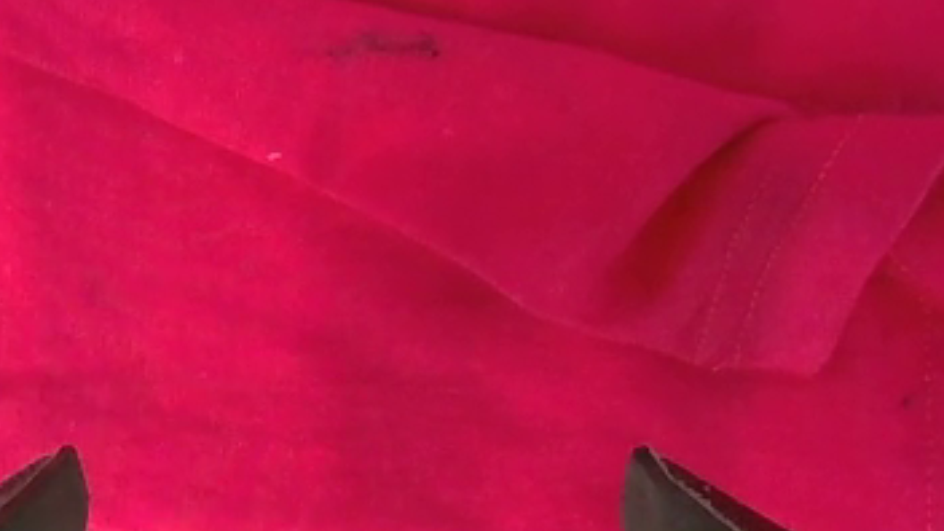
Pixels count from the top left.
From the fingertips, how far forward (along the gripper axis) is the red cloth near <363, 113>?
0.077 metres
